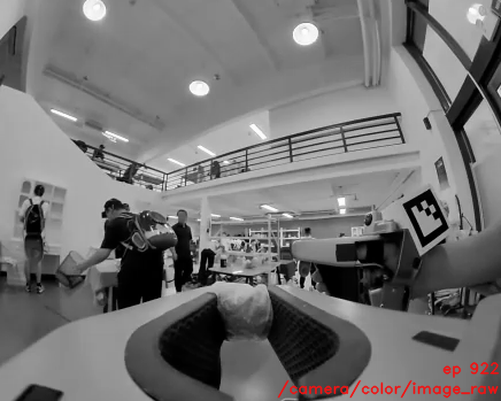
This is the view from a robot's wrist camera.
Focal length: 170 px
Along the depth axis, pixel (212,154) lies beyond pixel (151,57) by 5.63 m.
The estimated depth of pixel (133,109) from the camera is 6.55 m.
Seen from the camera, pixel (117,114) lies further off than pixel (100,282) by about 5.01 m.
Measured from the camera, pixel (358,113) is 4.54 m away.
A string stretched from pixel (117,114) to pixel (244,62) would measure 6.11 m.
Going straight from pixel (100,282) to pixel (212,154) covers 9.34 m.
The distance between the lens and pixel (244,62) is 5.14 m.
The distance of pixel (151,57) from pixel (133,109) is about 3.10 m.
